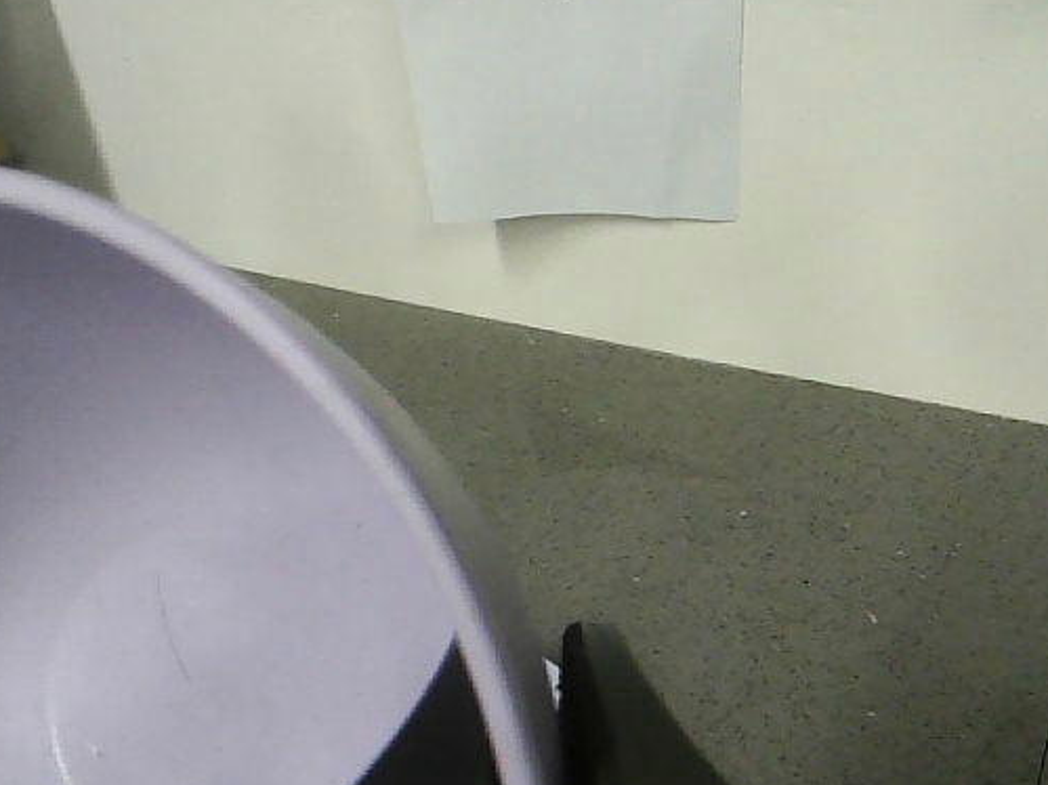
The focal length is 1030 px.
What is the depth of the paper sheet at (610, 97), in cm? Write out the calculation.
Physical size ≈ 20.4 cm
Edges: (412, 97), (740, 97)
Size in pixels = 740 - 412 = 328 px
Depth = focal length · physical size / size in pixels = 1030 · 20.4 / 328 = 64.1 cm
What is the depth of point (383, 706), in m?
0.141
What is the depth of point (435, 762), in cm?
8.4
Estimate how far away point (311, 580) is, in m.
0.143
